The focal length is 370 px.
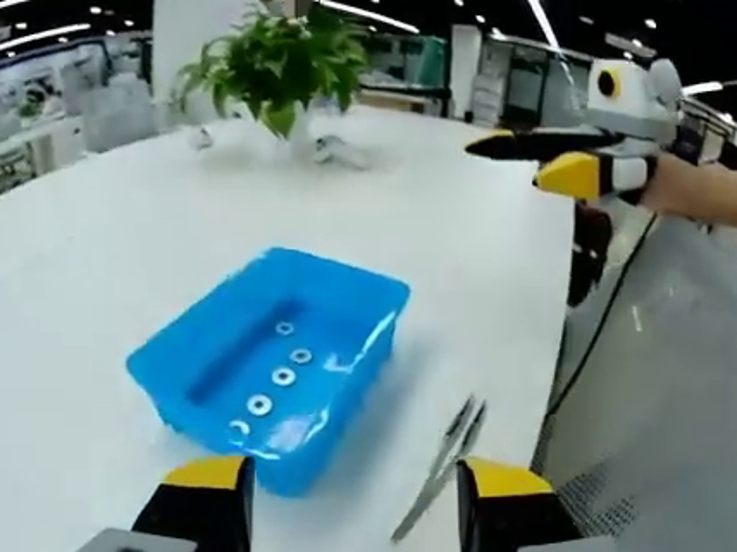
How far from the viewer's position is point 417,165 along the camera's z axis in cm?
77.5

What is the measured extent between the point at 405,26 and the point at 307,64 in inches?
186.67

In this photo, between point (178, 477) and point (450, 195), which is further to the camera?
point (450, 195)

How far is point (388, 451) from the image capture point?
20.9 cm

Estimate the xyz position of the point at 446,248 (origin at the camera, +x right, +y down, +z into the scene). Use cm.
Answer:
(9.8, -3.5, 44.9)

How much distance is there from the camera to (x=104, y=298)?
11.77 inches

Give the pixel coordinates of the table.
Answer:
(14, 355)

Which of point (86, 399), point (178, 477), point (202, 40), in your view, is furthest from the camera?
point (202, 40)

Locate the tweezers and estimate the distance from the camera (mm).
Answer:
[441,468], 200 mm

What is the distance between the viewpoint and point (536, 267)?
43.2 cm

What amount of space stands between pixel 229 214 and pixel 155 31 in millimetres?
3236

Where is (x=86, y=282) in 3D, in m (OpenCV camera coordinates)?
(-0.312, 0.006, 0.315)

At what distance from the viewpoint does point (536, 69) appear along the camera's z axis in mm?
4337

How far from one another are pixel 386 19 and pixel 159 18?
10.249 ft

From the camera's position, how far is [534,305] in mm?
362

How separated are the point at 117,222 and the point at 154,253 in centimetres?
13.9

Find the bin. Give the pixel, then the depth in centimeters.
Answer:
(188, 355), 21.6 centimeters

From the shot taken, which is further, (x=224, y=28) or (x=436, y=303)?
(x=224, y=28)

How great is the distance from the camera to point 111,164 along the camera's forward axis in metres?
0.714

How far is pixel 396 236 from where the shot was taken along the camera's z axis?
46.4 centimetres
